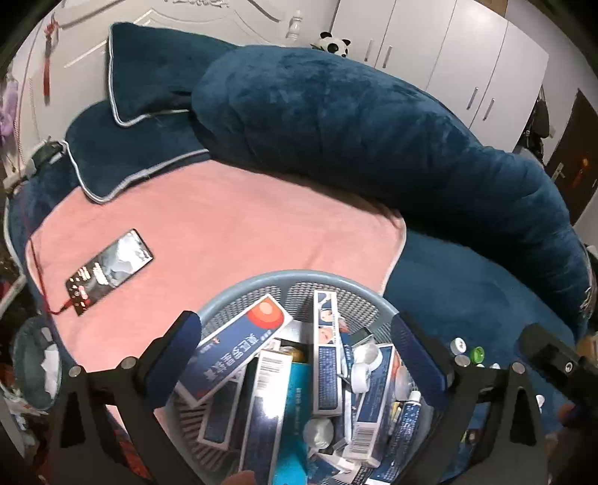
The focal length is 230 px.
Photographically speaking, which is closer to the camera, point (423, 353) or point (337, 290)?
point (423, 353)

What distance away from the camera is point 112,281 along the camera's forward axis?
24.2cm

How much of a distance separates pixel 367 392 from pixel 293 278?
0.134 meters

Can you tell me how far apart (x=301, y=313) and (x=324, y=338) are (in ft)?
0.155

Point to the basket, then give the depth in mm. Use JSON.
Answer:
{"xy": [262, 284], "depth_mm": 221}

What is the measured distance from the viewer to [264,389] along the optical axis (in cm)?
13.5

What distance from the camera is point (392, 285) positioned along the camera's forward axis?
1.182ft

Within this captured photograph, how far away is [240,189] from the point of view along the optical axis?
441 millimetres

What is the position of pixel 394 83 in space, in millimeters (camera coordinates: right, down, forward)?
(230, -398, 412)

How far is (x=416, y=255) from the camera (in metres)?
0.441

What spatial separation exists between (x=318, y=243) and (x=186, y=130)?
0.417 meters

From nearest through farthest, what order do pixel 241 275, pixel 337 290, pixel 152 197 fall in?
pixel 337 290 < pixel 241 275 < pixel 152 197

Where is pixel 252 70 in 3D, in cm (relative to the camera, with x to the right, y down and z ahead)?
(-11.4, -44.0, 43.4)

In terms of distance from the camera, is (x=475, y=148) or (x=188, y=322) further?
(x=475, y=148)

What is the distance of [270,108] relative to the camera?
40.7 cm

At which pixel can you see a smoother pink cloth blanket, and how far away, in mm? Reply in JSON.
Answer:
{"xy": [232, 243], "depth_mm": 342}

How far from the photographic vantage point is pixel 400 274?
38.7 cm

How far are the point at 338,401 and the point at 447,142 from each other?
467mm

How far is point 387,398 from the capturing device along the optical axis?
0.163 m
